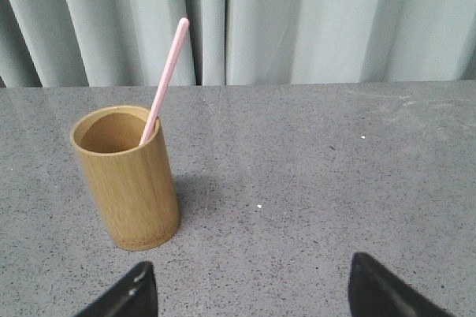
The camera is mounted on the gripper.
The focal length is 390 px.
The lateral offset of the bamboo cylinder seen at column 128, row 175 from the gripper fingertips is 11.0 centimeters left.
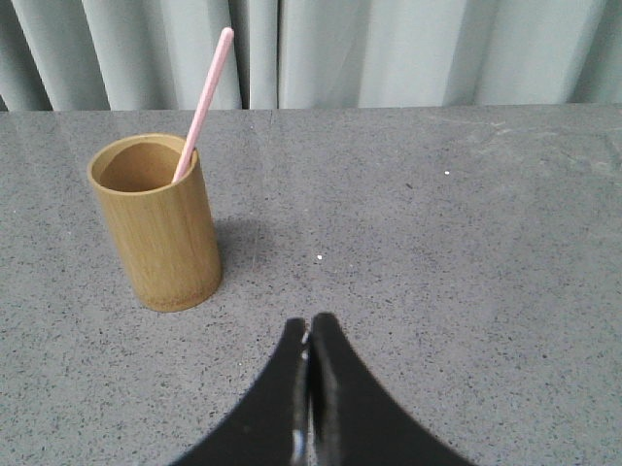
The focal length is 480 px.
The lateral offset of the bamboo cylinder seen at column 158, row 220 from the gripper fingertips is 11.1 centimeters left.
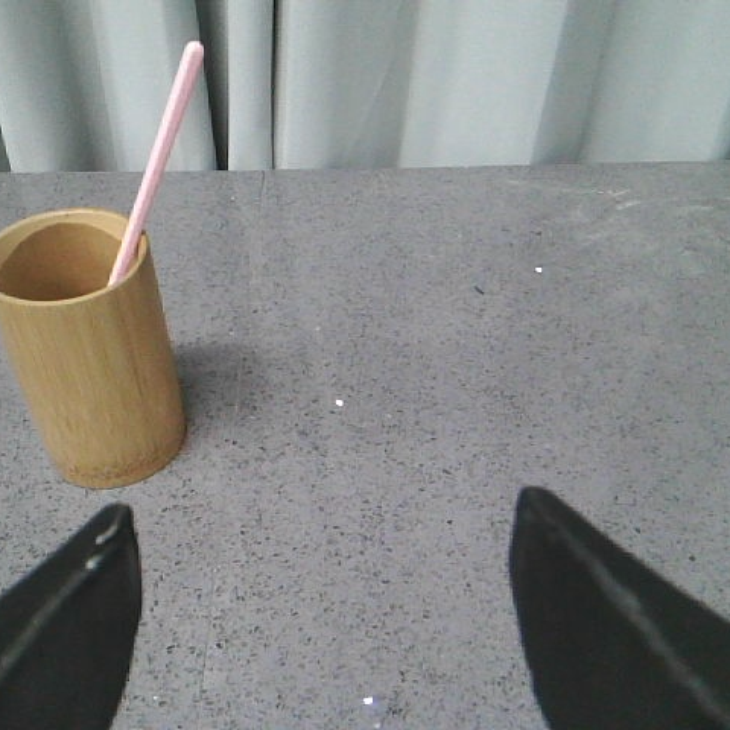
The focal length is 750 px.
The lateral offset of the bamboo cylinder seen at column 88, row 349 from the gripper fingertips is 11.0 centimeters left.
